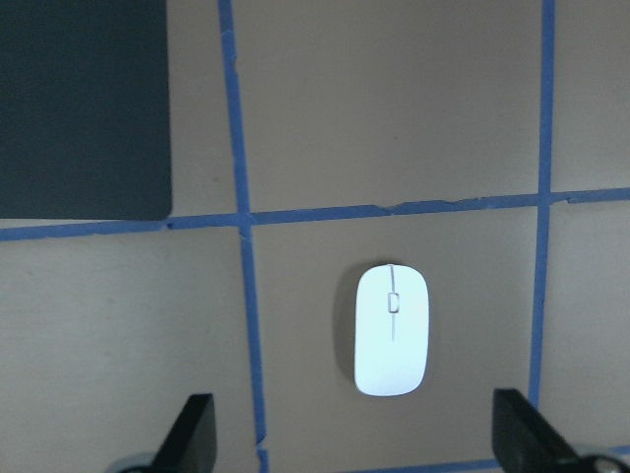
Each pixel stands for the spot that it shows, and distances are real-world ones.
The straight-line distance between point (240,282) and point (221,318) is 3.5 cm.
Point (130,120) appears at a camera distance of 34.0 cm.
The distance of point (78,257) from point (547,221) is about 37.7 cm.
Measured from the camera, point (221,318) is 37.6 cm away.
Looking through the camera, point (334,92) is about 34.3 cm away.
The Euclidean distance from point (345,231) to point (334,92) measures 10.7 cm.
